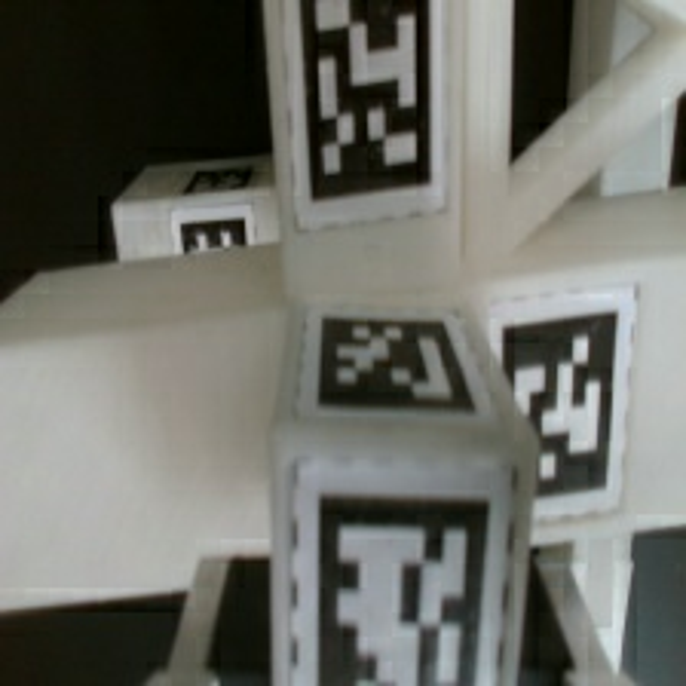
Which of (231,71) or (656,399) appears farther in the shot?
(231,71)

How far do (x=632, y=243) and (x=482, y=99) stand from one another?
3.1 centimetres

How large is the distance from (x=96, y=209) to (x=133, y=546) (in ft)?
0.388

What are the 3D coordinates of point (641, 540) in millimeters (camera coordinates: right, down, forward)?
(126, 49, 208)

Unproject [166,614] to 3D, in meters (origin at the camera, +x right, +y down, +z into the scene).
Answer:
(-0.081, 0.070, 0.218)

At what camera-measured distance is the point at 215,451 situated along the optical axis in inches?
3.55

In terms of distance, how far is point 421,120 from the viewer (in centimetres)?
8.3

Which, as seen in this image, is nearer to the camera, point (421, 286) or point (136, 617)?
point (421, 286)

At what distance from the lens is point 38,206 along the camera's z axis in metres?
0.185

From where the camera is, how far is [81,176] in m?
0.183

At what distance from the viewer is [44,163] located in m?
0.182

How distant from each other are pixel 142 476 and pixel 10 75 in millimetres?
139

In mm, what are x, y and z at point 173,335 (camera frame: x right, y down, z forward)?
(-31, 0, 87)

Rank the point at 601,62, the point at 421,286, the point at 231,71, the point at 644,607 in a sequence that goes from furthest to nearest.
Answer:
the point at 644,607
the point at 231,71
the point at 601,62
the point at 421,286

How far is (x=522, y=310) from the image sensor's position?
3.10 inches

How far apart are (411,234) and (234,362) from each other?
34 millimetres

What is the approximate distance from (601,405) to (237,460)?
0.068 m

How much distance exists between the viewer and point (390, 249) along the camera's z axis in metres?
0.080

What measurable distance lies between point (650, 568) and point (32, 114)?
27.0 cm

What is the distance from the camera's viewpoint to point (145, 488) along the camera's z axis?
0.092 m

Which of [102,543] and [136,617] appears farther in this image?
[136,617]

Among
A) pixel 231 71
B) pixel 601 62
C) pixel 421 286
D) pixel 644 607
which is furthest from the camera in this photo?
pixel 644 607

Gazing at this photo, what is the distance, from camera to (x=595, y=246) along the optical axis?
8.7 centimetres
